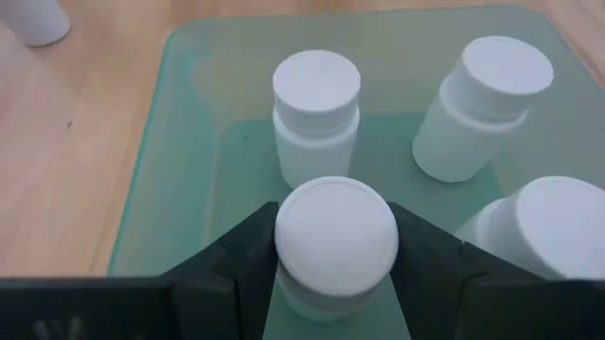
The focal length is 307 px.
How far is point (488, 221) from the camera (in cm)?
10.6
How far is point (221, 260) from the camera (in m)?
0.07
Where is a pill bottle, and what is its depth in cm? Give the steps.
Pixel: (335, 237)
Edges: (277, 252), (397, 245)
Span in the image = √((397 − 277)² + (252 − 245)²) = 120 px
Physical span ≈ 3.4 cm
Depth = focal length × physical span ÷ span in the image = 307 × 3.4 ÷ 120 = 8.7 cm
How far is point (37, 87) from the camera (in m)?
0.22
